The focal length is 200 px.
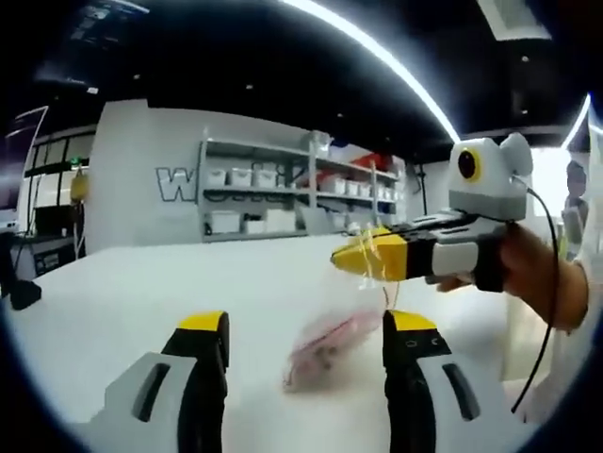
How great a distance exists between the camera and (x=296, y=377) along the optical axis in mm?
122

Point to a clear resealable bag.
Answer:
[324, 347]

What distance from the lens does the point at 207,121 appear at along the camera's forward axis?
2417mm

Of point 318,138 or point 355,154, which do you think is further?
point 355,154

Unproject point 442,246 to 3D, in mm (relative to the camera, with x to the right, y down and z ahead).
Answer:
(81, 12, 99)

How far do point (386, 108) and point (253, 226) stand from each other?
2.976 meters

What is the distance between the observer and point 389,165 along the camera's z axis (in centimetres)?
439.1

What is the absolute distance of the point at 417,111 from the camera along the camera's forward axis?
2.867 meters

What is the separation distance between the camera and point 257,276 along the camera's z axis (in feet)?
1.340

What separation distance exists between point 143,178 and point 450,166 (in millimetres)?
2871

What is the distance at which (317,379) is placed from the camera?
0.389 feet

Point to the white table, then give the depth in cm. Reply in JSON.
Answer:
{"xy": [142, 293], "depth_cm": 24.4}

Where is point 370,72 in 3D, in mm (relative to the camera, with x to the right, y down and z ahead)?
(883, -2076, 2029)

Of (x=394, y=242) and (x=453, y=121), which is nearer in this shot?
(x=394, y=242)

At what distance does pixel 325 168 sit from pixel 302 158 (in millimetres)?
602

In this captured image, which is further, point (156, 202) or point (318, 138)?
point (318, 138)

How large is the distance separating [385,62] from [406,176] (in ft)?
12.023

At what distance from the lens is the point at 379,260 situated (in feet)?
0.364

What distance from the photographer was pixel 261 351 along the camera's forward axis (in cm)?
15.5
